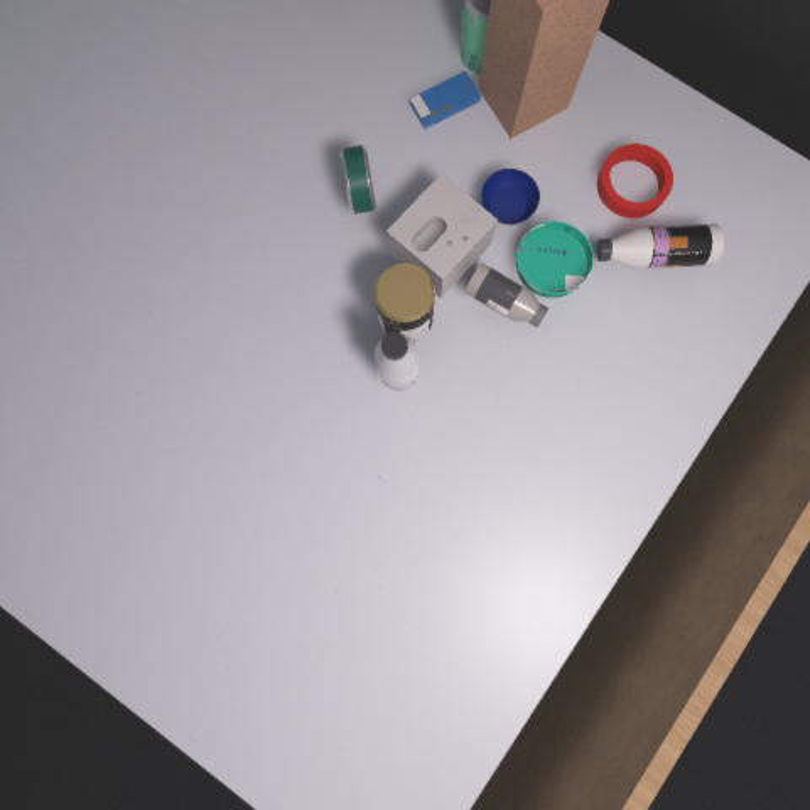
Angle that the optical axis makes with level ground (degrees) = 81
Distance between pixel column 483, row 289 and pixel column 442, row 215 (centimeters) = 11
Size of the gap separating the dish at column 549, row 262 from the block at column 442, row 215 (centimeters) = 4
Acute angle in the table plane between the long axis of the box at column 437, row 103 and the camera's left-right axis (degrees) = 29
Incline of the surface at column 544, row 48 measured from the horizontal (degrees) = 90
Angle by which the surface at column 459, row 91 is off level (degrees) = 0
